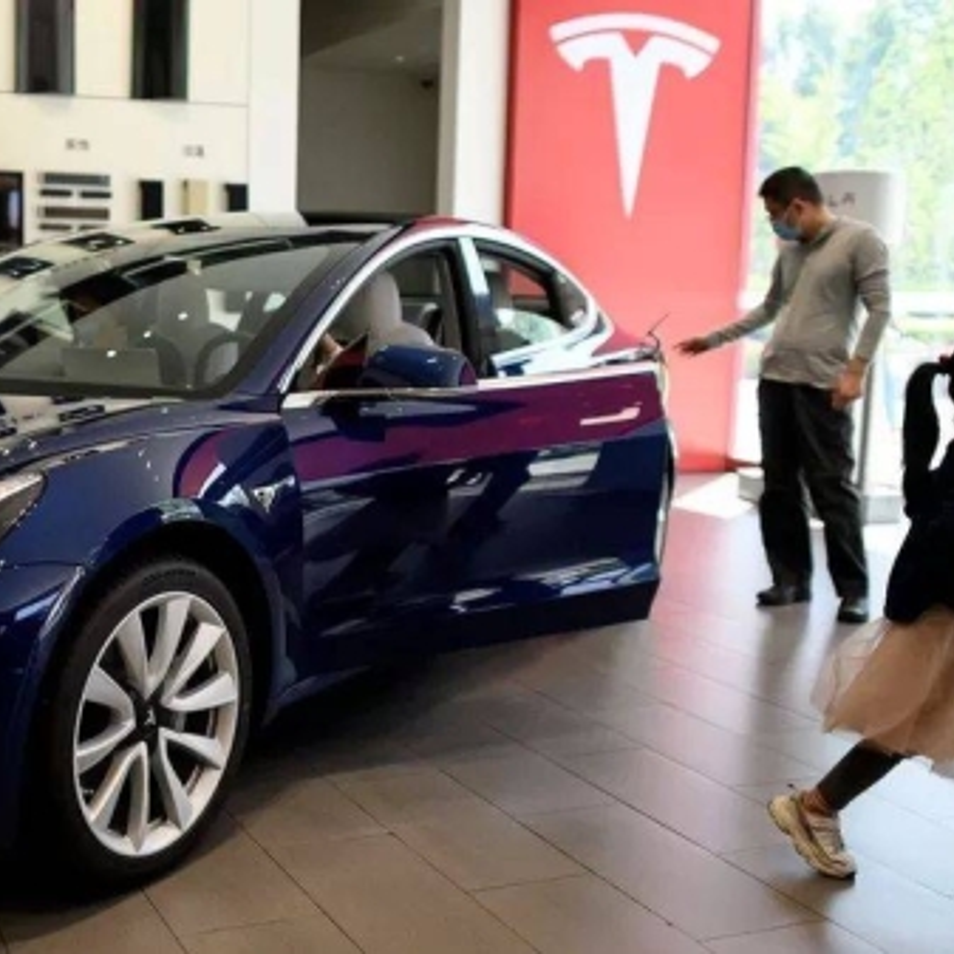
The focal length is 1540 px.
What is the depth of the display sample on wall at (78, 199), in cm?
737.9
